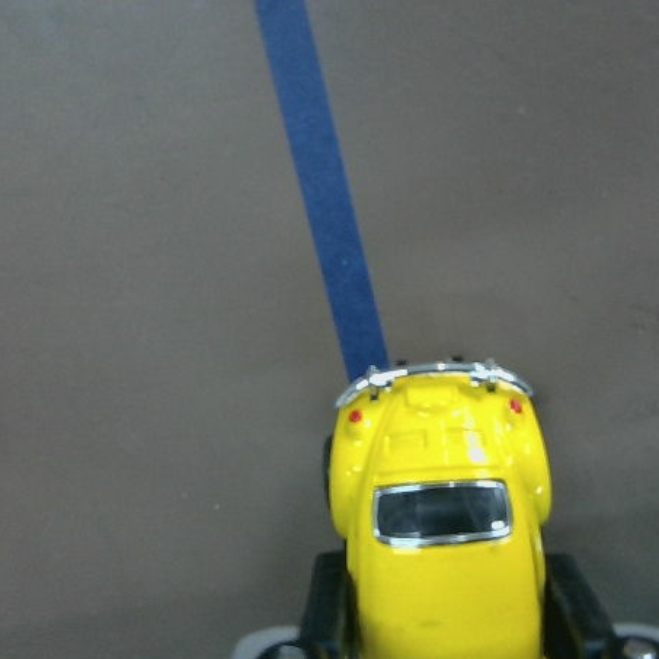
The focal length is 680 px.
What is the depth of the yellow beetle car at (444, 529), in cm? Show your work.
Actual size: about 4.0 cm
Opposite edges: (338, 531), (540, 529)
Size in the image = sqrt((540 - 338)^2 + (531 - 529)^2) = 202 px
Depth = focal length * actual size / size in the image = 680 * 4.0 / 202 = 13.5 cm
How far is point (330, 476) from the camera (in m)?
0.136
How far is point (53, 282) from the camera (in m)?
0.152
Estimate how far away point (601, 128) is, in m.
0.140
